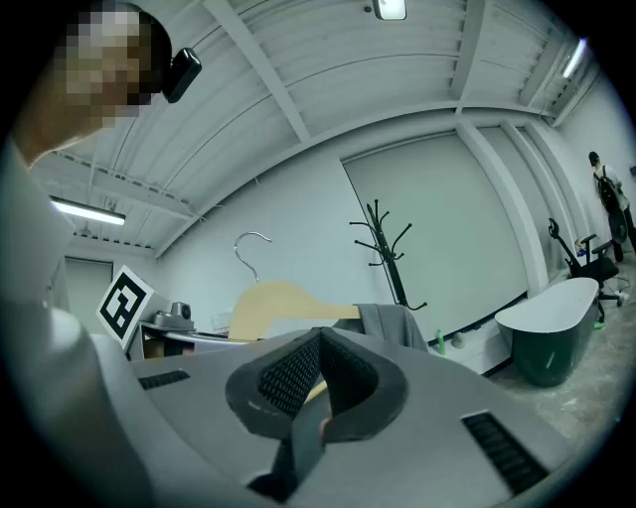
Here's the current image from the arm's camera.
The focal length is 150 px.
Of the surface at 251,218 and the coat rack located at 384,248, which one is farther from the camera?

The surface at 251,218

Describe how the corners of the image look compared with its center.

The corners fade to black, while the center is clearly visible.

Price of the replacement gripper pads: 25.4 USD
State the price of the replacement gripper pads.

The replacement gripper pads cost 25.4 USD.

Camera distance of the surface at 286,174?

Approximately 5.0 ft

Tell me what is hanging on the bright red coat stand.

The coat stand is black rather than red, and nothing appears to be hanging on it.

Relative to the camera, is the surface at 275,119 nearer than the surface at 228,196? (Y/N)

Y

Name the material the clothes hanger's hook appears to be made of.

Shiny metal

